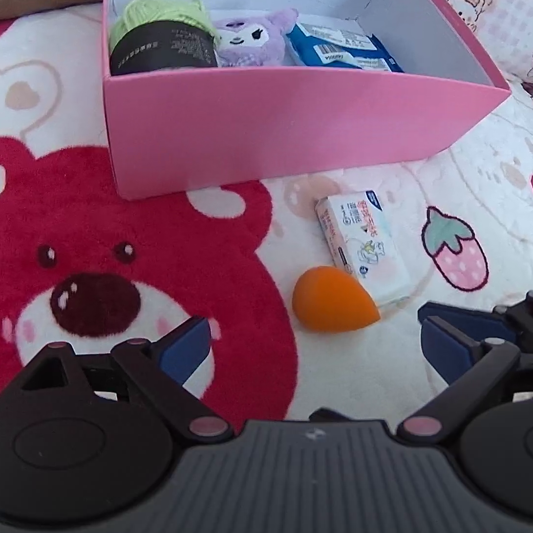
What's the spatial distance between the orange egg-shaped sponge at 330,301 and the purple plush at 254,40 in centimeters? No need to be exact.
Roughly 20 cm in a straight line.
the depth at the orange egg-shaped sponge in centimeters? No need to be exact.
The orange egg-shaped sponge sits about 21 cm away.
Width of the orange egg-shaped sponge greater than 8 cm? Answer yes or no.
No.
What's the depth of the purple plush in this frame in centimeters? No need to be exact.
Roughly 25 cm.
Which is at less depth: the blue packet or the pink box?
Looks like the pink box.
